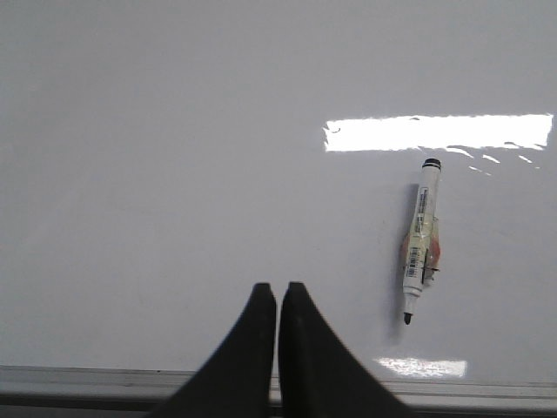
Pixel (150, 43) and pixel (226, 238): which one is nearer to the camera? Pixel (226, 238).
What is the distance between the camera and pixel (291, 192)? About 14.7 inches.
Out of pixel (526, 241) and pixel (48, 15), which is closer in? Pixel (526, 241).
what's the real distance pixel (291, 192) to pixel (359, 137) About 3.3 inches.
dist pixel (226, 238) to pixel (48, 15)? About 12.0 inches.
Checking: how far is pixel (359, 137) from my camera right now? About 15.6 inches.
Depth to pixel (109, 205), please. About 14.4 inches.
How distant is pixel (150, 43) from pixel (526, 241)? About 15.4 inches.
